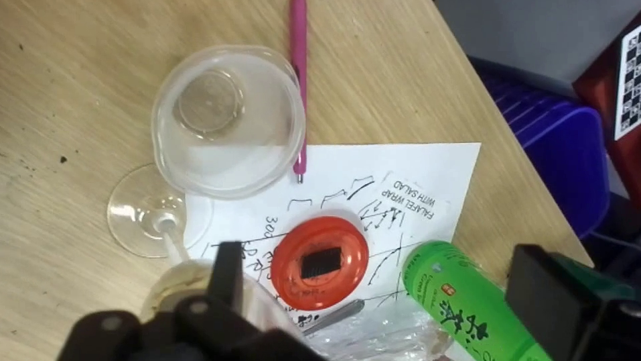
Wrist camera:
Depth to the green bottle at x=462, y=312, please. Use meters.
Around 0.45 m.
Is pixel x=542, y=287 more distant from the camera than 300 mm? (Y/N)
N
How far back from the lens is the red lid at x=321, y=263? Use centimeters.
It's roughly 45 cm from the lens.
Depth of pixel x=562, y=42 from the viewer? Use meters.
Maybe 0.97 m.
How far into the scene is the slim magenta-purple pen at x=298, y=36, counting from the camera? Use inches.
The slim magenta-purple pen at x=298, y=36 sits about 14 in away.
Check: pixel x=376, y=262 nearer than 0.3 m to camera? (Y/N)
N
